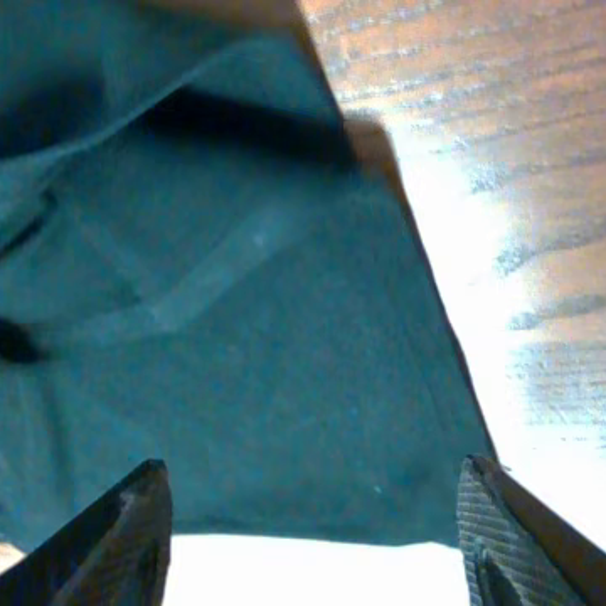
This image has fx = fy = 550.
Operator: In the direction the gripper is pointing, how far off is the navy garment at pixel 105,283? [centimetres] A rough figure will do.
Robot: 13
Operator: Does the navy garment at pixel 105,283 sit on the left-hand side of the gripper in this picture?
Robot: yes
